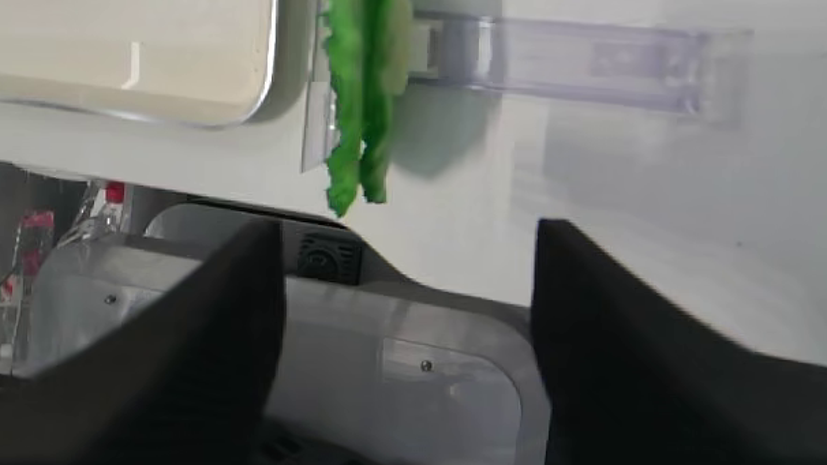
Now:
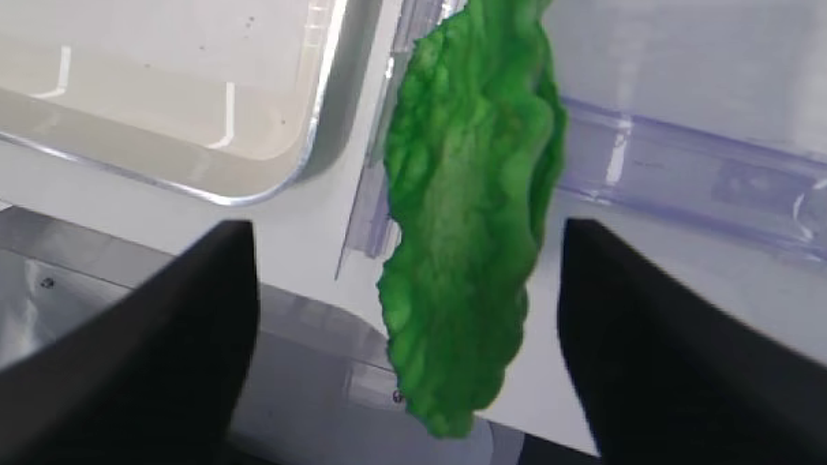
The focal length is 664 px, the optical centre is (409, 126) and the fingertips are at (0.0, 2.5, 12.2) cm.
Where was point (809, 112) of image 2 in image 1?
out of view
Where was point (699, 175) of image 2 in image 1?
[574, 58]
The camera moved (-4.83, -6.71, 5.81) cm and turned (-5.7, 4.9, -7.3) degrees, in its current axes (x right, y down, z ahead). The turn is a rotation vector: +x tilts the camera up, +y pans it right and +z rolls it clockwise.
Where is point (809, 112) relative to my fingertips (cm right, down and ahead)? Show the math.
In image 1: out of view, so can't triangulate
Depth by eye ≈ 22.4 cm
Right of the camera ≈ 13.3 cm
Down from the camera ≈ -0.5 cm
Offset = (right, down, depth) - fingertips = (13.3, -0.5, 22.4) - (0.0, 2.5, 12.2) = (13.3, -3.0, 10.2) cm
Would closing now pinch that exact spot? no
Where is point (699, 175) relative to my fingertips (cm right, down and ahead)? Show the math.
In image 1: (574, 58)
Lens distortion: small
Without the rotation = (574, 58) rotated by (5.7, -4.9, 7.3) degrees = (528, 10)
Disparity in x = 528 - 699 = -171 px
Pixels from centre = 528 - 409 = 119 px
Depth = (focal length * move right - pixels from centre * move ahead) / disparity = (664 * (-4.83) - 119 * 5.81) / (-171) = (-3207.12 - 691.39) / (-171) = -3898.51 / (-171) = 22.8 cm
Right of the camera = (x - centre x) * depth / focal length = (699 - 409) * 22.8 / 664 = 10.0 cm
Down from the camera = (y - centre y) * depth / focal length = (175 - 126) * 22.8 / 664 = 1.7 cm
Offset = (right, down, depth) - fingertips = (10.0, 1.7, 22.8) - (0.0, 2.5, 12.2) = (10.0, -0.8, 10.6) cm
Would closing now pinch that exact spot? no
